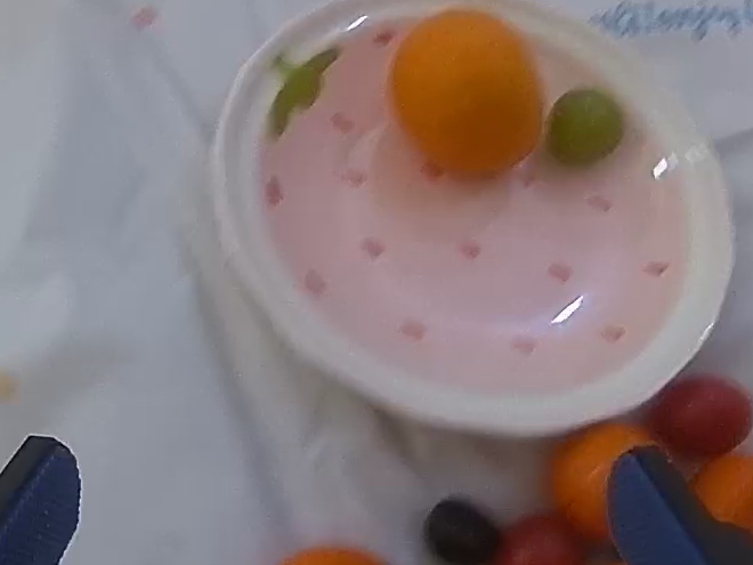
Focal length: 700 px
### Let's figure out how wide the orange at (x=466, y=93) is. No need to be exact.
5 centimetres

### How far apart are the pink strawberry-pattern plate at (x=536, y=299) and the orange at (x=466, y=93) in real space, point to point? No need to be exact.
8 centimetres

